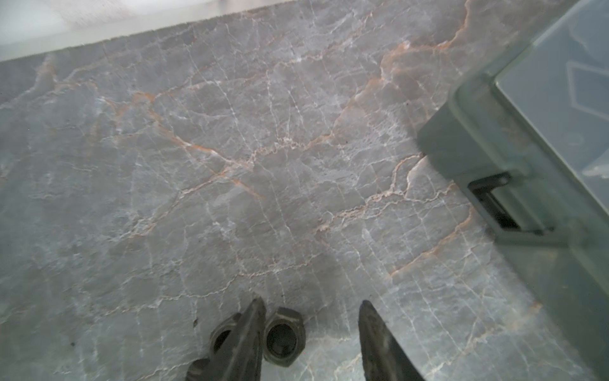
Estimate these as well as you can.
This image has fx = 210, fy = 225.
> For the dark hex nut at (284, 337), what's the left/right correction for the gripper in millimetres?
left: 13 mm
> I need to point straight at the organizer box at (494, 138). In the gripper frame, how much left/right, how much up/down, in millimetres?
right: 74 mm; up: 66 mm
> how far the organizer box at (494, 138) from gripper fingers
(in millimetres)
101 mm
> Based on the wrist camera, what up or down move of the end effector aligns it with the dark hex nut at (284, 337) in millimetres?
down: 23 mm
